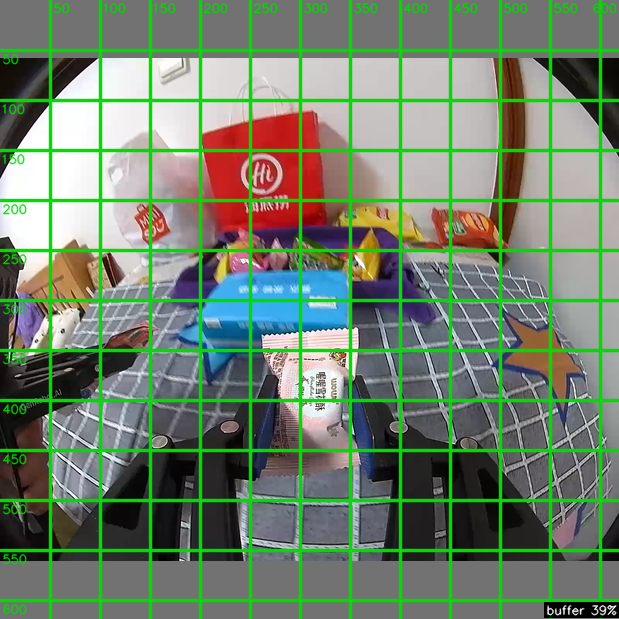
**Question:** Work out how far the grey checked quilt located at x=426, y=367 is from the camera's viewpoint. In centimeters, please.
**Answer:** 22 centimeters

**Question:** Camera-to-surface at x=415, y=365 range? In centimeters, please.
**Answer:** 23 centimeters

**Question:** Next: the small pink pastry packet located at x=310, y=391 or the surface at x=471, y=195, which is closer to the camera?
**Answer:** the small pink pastry packet located at x=310, y=391

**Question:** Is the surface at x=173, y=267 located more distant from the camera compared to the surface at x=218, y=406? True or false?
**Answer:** true

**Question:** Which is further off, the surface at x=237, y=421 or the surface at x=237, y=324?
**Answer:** the surface at x=237, y=324

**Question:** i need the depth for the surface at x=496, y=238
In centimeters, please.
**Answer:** 42 centimeters

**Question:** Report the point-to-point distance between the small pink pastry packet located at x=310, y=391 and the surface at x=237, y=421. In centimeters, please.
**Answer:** 3 centimeters

